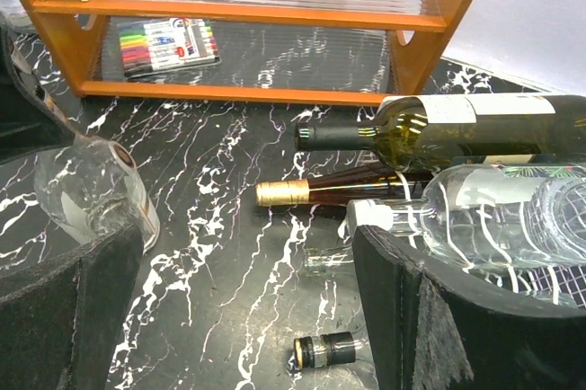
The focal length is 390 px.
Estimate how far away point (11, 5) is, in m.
0.60
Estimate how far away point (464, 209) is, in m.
0.32
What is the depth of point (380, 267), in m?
0.12
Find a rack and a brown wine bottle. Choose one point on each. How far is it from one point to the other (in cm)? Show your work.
Rack: at (403, 4), depth ~ 47.5 cm
Brown wine bottle: at (369, 181), depth ~ 45.9 cm
Gap in the image plane ~ 22.2 cm
Depth gap = 47.5 - 45.9 = 1.6 cm
Straight-line distance = sqrt(gap in the image plane**2 + depth gap**2) = sqrt(22.2**2 + 1.6**2) = 22.3 cm
